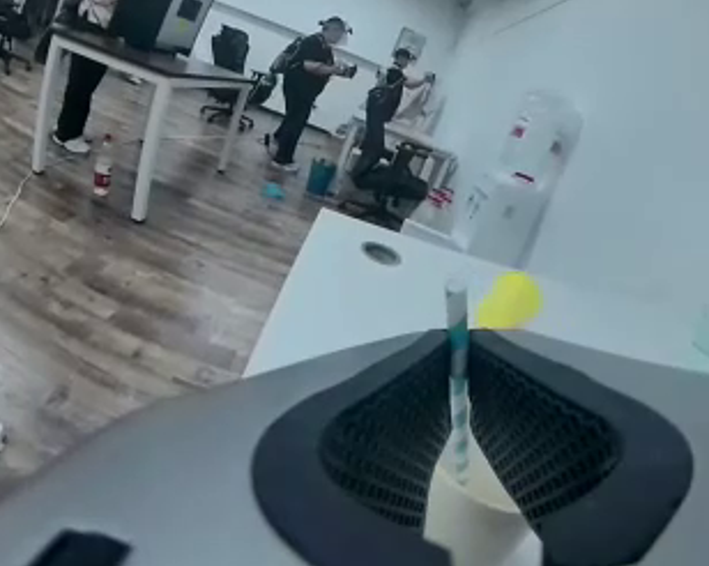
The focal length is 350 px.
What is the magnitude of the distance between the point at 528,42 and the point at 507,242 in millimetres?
1710

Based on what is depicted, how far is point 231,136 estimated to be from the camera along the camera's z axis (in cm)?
244.4

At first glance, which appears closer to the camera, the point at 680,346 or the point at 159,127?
the point at 680,346

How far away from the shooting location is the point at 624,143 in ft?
3.16

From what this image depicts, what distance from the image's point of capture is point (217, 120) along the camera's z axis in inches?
146.83

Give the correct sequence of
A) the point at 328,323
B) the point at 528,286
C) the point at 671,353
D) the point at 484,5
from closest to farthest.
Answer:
the point at 328,323 < the point at 528,286 < the point at 671,353 < the point at 484,5

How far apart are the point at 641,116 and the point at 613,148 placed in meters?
0.17

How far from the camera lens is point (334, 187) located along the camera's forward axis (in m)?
2.92

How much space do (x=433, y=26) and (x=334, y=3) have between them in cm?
157.1

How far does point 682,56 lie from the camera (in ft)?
2.17

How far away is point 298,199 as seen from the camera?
2689mm

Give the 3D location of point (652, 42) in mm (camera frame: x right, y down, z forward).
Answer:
(1143, -878, 792)

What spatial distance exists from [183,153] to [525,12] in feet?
10.10

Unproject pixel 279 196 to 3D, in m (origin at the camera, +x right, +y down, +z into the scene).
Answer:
(-0.567, -0.611, 2.583)

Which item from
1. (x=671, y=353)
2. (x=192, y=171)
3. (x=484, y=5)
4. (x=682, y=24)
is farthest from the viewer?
(x=484, y=5)

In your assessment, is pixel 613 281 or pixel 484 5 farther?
pixel 484 5

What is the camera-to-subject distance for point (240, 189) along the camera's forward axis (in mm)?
2456

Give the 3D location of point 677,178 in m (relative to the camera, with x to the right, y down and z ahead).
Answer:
(0.970, -0.252, 0.731)

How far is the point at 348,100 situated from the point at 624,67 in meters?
4.55

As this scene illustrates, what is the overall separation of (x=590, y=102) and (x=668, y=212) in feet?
2.49

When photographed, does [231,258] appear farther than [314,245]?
Yes

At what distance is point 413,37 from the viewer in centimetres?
427.7

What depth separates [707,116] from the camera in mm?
602
